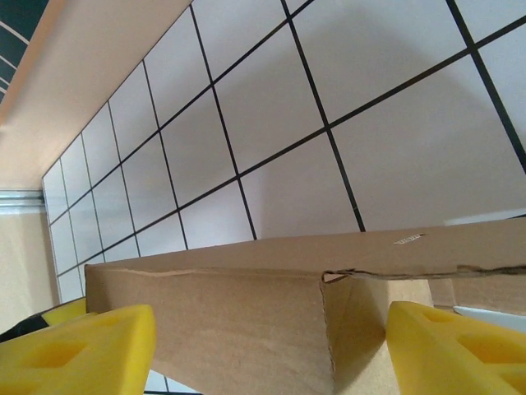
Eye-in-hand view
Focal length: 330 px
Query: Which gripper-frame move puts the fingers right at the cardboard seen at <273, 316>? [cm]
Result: Right: 0.1 centimetres, up: 0.5 centimetres and back: 0.3 centimetres.
